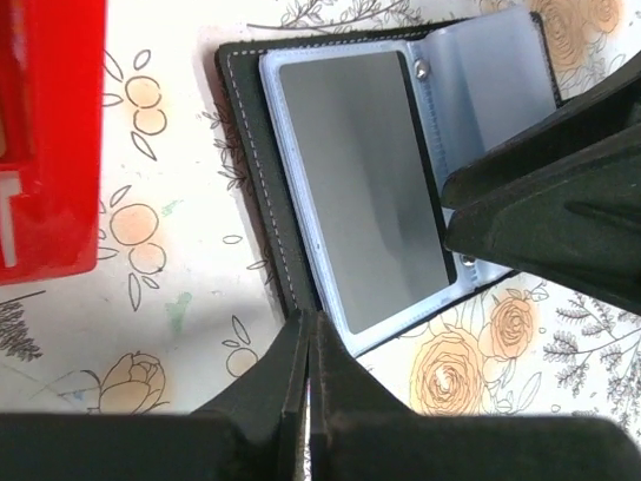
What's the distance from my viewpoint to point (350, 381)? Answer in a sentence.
The camera sees point (350, 381) at a depth of 0.090 m.
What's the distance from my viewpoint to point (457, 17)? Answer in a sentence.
The camera sees point (457, 17) at a depth of 0.204 m.
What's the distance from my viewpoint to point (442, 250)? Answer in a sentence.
The camera sees point (442, 250) at a depth of 0.184 m.
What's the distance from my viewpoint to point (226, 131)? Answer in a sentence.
The camera sees point (226, 131) at a depth of 0.152 m.
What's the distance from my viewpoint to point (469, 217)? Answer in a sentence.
The camera sees point (469, 217) at a depth of 0.152 m.
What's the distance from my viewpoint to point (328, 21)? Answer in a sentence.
The camera sees point (328, 21) at a depth of 0.173 m.
